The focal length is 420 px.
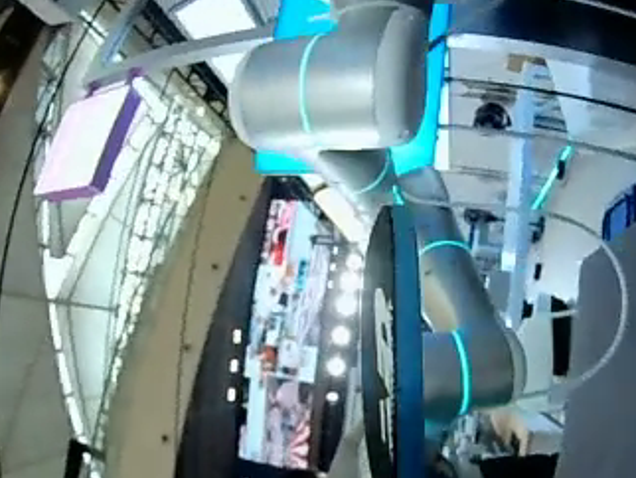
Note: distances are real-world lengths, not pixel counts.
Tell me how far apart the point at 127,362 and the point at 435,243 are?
6.916 m

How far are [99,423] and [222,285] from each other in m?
3.171

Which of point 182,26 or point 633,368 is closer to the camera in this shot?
point 633,368

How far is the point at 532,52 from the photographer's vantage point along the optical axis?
1.575m

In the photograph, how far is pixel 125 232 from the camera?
624.1 centimetres

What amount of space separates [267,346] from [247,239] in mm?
1835

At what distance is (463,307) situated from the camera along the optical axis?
1.606ft

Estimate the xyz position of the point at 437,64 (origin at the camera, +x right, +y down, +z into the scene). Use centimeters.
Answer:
(36.9, -61.8, 131.8)

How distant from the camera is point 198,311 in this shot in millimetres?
6400

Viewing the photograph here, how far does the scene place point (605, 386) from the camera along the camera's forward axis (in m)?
0.606

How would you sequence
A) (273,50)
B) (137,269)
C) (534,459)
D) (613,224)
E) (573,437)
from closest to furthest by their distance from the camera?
(273,50)
(573,437)
(534,459)
(613,224)
(137,269)

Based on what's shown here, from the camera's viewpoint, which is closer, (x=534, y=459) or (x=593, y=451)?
(x=593, y=451)

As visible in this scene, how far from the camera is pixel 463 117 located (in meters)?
3.737

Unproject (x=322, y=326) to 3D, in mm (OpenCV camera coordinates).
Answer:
(69, 1427, 6753)

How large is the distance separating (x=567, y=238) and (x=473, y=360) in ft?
10.881

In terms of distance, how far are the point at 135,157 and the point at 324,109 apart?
6.066m

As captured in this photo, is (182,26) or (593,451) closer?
(593,451)

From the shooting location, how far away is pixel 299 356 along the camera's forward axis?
671.5 centimetres

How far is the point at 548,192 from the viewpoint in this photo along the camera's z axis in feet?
13.142

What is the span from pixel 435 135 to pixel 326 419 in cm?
597.7

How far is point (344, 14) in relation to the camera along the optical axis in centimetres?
37.3

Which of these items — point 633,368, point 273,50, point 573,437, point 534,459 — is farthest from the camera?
point 534,459

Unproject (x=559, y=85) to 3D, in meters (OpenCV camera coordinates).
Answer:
(1.169, -0.865, 1.812)
